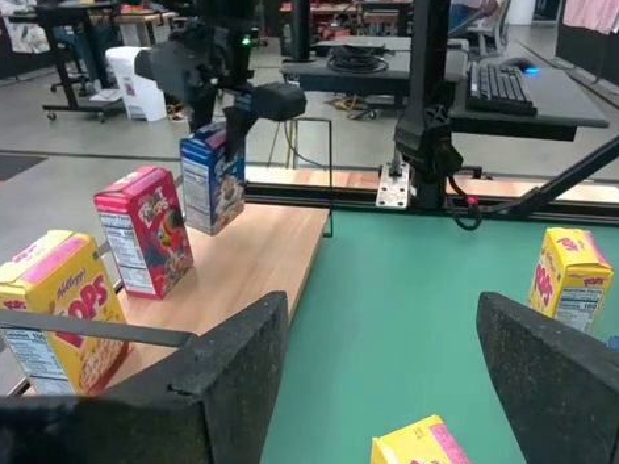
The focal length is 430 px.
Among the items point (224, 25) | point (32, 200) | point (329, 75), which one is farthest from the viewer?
point (32, 200)

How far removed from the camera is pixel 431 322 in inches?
18.57

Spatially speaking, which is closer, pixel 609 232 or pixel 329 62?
pixel 609 232

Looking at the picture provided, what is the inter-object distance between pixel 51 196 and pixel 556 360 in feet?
10.258

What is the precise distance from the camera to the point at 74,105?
395.0cm

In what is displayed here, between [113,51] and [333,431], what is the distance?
13.078 feet

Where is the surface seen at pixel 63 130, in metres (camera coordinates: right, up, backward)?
(-2.077, 0.860, -3.788)

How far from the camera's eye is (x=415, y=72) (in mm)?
572

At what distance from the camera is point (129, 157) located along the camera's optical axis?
3241 mm

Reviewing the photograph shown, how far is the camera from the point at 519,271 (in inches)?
21.28

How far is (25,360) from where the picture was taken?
33.2 centimetres

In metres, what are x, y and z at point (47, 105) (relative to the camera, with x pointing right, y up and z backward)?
(-2.356, 1.143, -4.047)

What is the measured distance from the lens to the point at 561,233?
0.402 metres

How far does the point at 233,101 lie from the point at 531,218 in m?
0.479

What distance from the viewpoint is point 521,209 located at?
63.4cm

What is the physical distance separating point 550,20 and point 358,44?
622.1cm

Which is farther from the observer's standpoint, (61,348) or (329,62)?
(329,62)

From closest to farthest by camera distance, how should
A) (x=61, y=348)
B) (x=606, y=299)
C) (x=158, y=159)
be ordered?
(x=61, y=348) → (x=606, y=299) → (x=158, y=159)

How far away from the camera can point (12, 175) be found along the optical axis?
9.916ft

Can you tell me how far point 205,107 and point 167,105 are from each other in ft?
12.570

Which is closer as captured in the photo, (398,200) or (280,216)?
(280,216)

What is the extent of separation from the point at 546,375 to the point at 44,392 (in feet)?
1.268

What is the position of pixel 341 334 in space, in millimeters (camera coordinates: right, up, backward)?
(36, -113, -467)
